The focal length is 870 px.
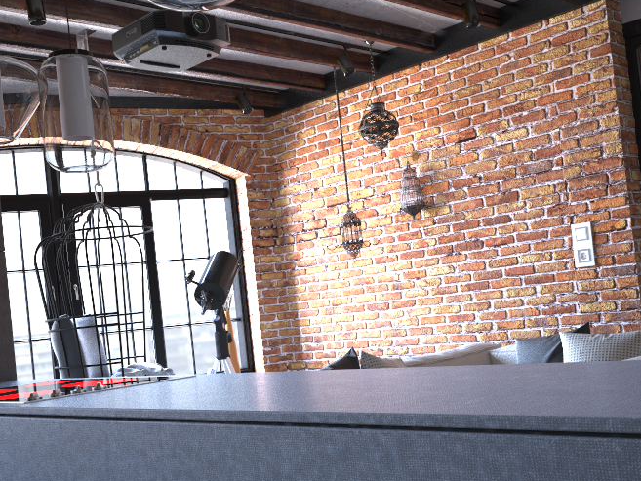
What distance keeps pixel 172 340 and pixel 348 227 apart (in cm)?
3873

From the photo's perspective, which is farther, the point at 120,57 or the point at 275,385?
the point at 120,57

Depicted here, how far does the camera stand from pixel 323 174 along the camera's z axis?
662 cm

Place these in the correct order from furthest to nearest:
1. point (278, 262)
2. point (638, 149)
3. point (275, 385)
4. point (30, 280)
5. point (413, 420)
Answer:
point (30, 280), point (278, 262), point (638, 149), point (275, 385), point (413, 420)

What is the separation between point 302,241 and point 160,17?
3316 mm

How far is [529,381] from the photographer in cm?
137

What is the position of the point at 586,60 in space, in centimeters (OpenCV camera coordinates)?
(154, -104, 508)

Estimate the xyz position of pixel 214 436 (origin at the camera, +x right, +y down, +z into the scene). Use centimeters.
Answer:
(-18, 33, 144)

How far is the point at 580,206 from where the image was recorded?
512 centimetres

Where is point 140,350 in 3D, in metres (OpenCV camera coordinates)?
(-9.08, 5.55, 43.21)

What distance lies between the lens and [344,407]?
4.20ft

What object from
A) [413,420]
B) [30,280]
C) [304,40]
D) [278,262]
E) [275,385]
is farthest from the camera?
[30,280]

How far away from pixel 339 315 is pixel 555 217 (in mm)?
1954

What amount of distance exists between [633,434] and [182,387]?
49.9 inches

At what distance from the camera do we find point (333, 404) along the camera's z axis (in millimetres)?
1336

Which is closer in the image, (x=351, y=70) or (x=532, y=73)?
(x=532, y=73)

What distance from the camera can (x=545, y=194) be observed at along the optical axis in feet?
17.3

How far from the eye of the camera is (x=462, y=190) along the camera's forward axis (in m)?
5.71

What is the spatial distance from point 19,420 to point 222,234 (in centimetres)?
4277

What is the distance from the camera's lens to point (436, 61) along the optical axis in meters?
5.85

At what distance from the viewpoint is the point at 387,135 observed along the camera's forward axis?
5870 mm

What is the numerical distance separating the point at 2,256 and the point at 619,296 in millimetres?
3360

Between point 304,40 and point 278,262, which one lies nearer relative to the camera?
point 304,40
